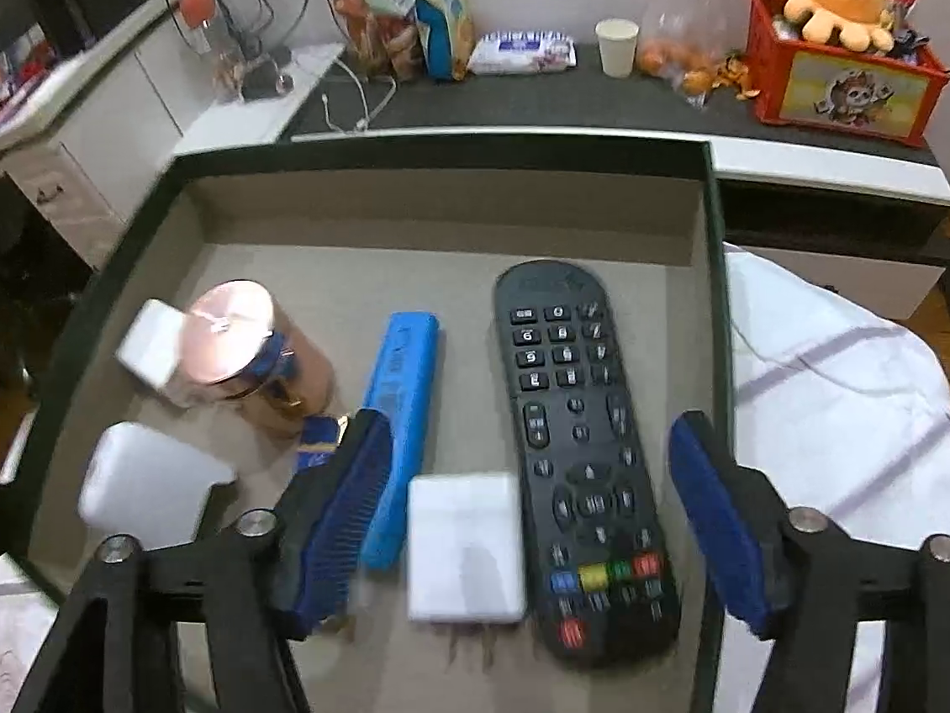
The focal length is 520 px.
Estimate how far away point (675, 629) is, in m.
0.134
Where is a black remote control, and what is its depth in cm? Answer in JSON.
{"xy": [600, 576], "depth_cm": 14.4}
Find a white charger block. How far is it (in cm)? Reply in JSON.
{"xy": [464, 523], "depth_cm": 15.1}
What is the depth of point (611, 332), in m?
0.191
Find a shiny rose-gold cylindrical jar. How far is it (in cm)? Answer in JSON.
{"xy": [245, 352], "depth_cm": 16.0}
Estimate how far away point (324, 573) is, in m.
0.072
